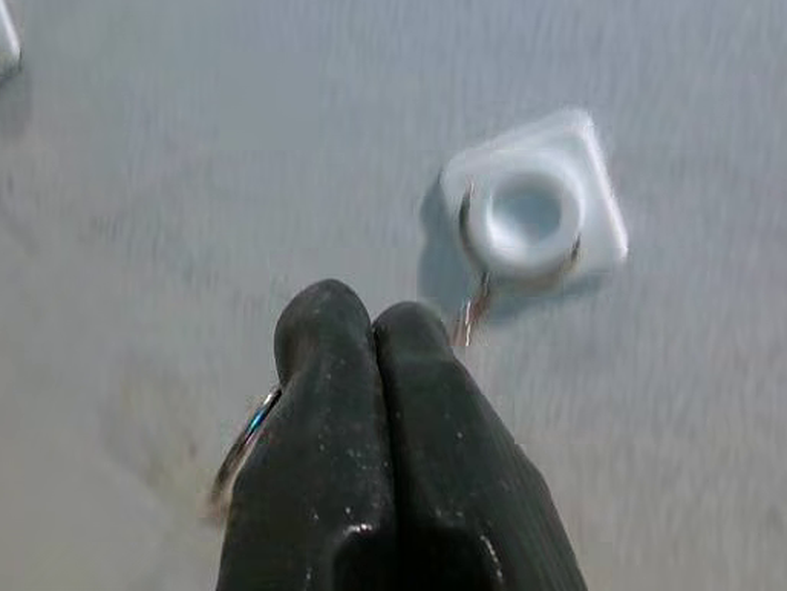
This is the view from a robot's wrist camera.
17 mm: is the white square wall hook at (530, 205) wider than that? Yes.
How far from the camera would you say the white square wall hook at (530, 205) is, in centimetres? About 15.9 cm.
